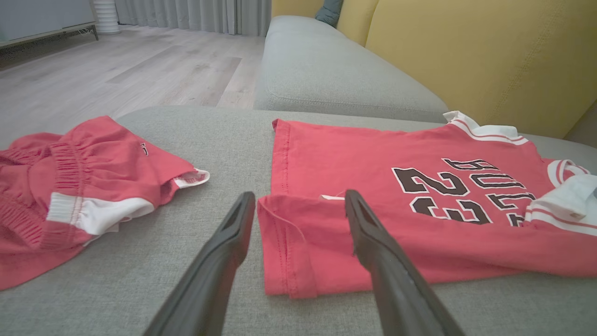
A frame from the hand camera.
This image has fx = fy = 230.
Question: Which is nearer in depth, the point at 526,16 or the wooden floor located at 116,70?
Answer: Going with the point at 526,16.

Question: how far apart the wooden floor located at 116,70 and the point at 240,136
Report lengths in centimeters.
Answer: It comes to 186.0 cm.

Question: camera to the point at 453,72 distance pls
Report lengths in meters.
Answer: Looks like 0.700 m.

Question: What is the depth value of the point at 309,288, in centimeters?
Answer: 14.9 cm.

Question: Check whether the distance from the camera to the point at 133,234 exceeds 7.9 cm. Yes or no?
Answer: Yes

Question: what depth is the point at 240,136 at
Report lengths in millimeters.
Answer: I'd estimate 313 mm.

